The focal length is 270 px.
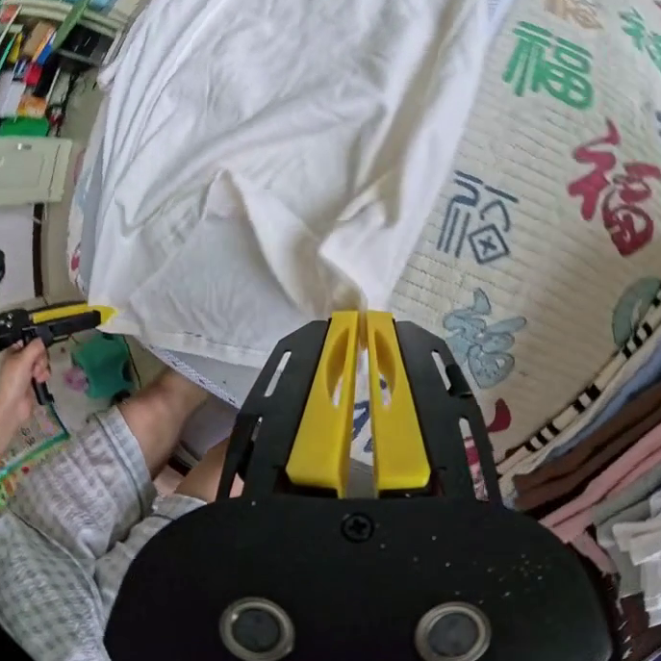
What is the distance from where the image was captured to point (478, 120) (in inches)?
7.65

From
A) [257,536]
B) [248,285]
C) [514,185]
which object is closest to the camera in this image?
[257,536]

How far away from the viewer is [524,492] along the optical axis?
259 millimetres

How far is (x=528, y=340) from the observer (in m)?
0.244

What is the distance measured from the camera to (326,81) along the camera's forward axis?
205 millimetres

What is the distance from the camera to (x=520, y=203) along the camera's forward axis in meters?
0.207

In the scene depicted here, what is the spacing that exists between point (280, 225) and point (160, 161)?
0.725ft

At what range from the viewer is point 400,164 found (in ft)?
0.709

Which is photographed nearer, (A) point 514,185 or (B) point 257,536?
(B) point 257,536

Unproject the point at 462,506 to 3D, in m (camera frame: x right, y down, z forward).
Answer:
(0.027, 0.038, 0.046)

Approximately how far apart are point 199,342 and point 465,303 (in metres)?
0.332

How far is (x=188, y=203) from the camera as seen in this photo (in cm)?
29.6

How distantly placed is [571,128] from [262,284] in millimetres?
382

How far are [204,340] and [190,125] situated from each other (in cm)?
28.4

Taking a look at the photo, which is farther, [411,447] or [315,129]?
[315,129]

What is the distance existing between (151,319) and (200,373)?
0.110m

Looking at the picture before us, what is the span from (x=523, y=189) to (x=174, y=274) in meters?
0.426

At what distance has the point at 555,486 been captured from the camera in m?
0.226

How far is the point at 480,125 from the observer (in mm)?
195

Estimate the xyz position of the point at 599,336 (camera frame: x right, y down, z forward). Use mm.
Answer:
(300, 10, 209)

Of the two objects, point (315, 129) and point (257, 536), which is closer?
point (257, 536)

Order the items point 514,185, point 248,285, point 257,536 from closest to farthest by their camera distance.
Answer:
point 257,536, point 514,185, point 248,285

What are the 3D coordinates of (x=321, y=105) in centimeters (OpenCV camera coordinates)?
(-1.5, -22.2, 21.6)
